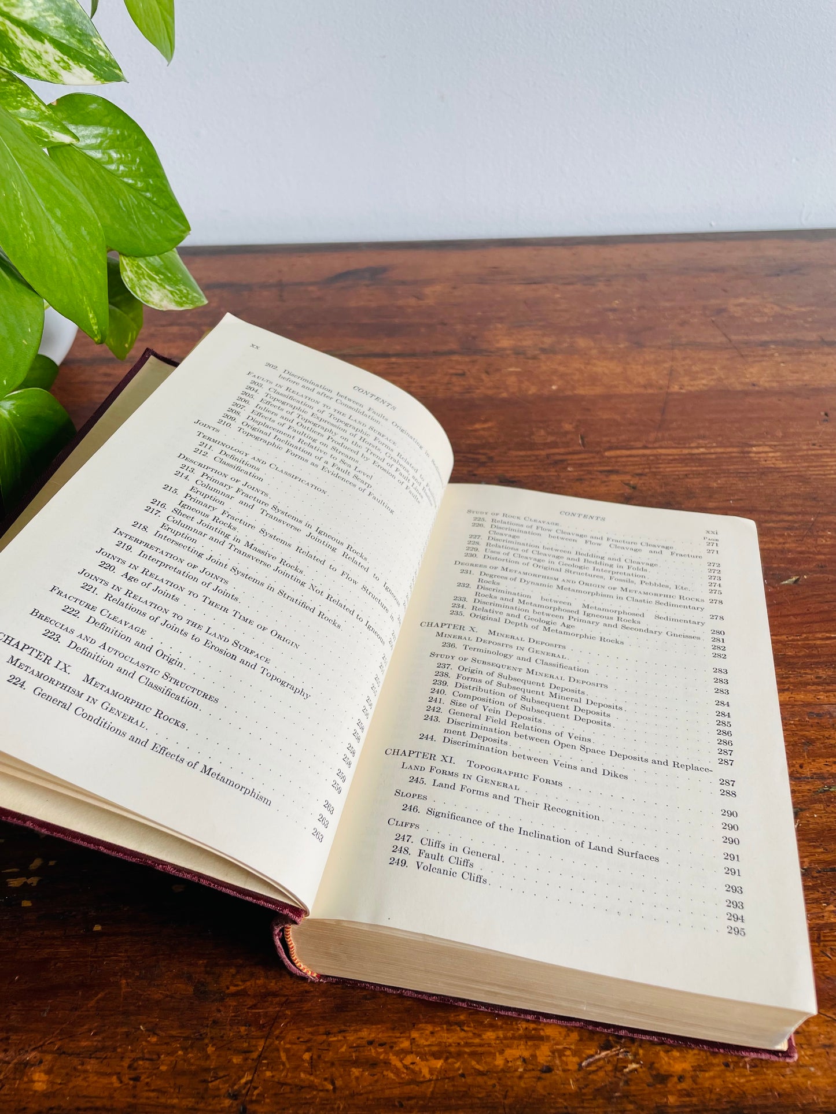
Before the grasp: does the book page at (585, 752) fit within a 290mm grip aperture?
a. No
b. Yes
b
